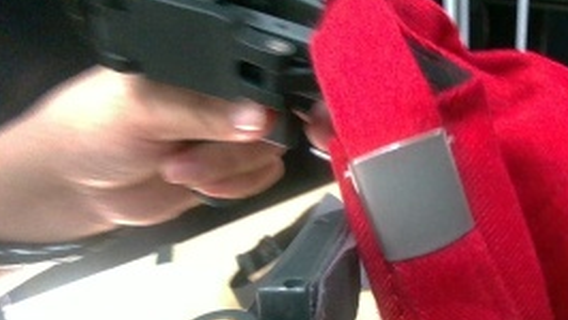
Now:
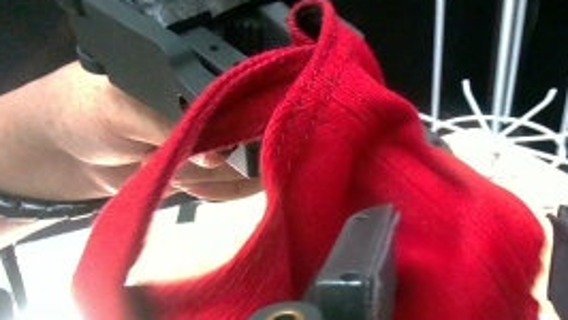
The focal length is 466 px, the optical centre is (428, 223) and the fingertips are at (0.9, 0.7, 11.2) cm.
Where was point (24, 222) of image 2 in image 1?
[13, 269]
